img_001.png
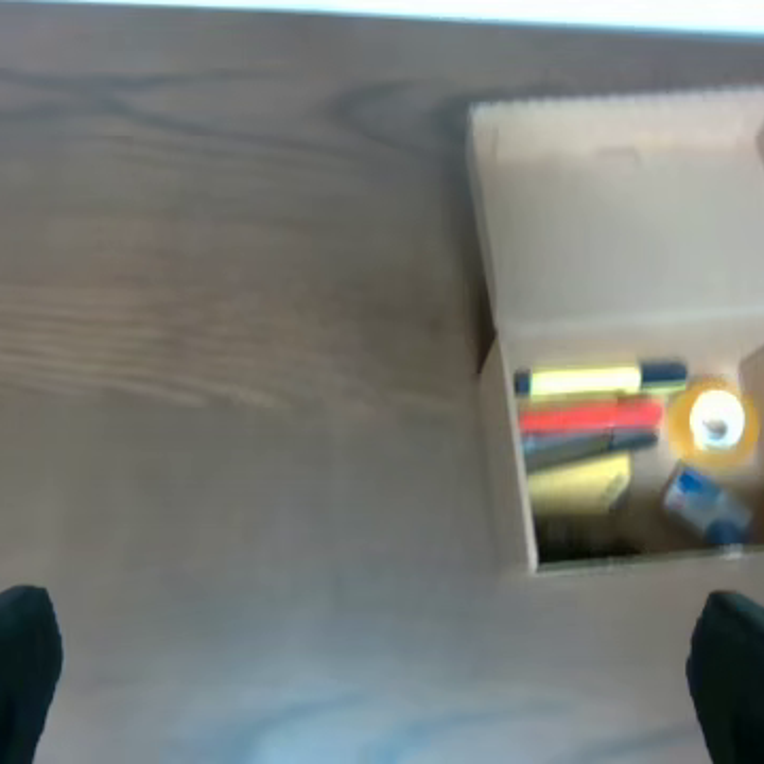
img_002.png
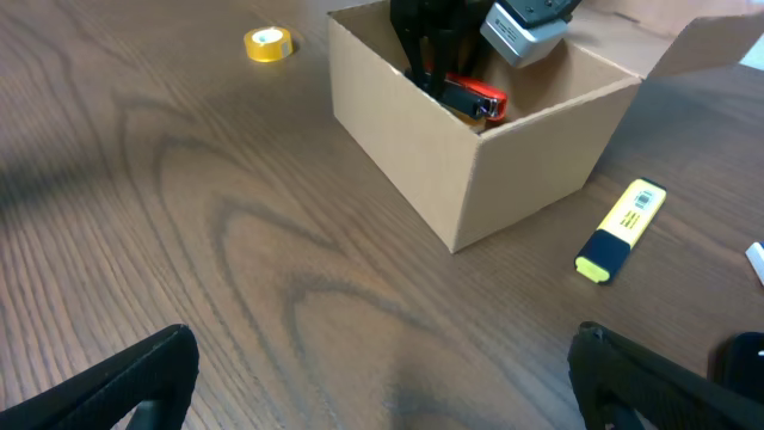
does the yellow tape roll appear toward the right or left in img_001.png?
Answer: right
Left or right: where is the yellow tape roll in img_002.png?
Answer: left
